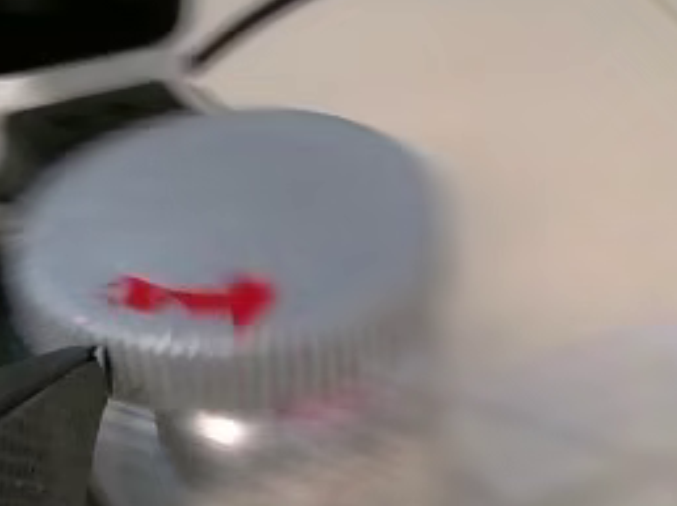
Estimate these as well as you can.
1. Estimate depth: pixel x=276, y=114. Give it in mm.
146 mm
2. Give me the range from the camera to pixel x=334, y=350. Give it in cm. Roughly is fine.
11 cm
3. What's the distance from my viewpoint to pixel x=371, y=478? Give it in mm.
120 mm
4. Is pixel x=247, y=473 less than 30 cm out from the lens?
yep
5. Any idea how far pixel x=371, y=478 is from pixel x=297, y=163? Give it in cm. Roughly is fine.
4 cm
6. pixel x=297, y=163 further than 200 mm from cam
nope
